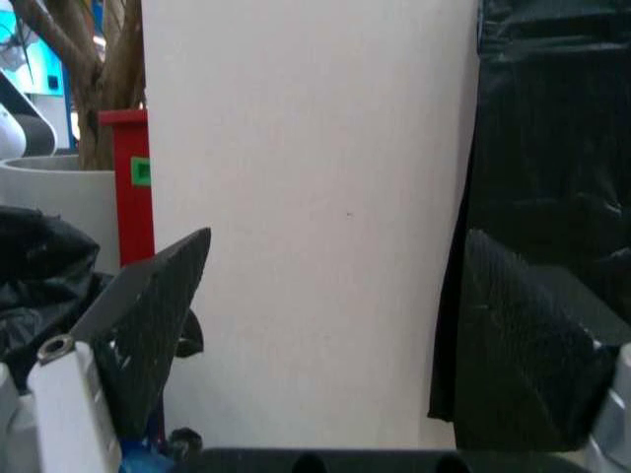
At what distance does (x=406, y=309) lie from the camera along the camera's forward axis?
0.426 m

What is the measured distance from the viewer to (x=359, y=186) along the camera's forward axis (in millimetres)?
406

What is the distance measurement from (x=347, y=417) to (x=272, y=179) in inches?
10.93

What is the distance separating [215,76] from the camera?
15.85 inches

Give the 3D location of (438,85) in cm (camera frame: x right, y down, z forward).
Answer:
(14.6, -13.3, 37.4)

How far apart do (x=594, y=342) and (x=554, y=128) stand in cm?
32.4

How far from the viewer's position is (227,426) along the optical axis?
49.4cm

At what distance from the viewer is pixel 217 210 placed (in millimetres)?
435

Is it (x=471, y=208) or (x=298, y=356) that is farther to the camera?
(x=298, y=356)

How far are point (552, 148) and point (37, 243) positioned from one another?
608mm

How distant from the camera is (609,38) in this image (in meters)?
0.306

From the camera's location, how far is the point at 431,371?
1.430 ft

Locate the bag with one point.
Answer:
(551, 148)

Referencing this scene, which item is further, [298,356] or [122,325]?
[298,356]

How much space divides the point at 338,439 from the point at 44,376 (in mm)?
464

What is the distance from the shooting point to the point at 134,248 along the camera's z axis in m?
0.630

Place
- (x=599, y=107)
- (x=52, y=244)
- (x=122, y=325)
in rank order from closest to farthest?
(x=122, y=325)
(x=599, y=107)
(x=52, y=244)

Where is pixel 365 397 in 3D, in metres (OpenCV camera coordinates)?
(0.074, 0.173, 0.455)
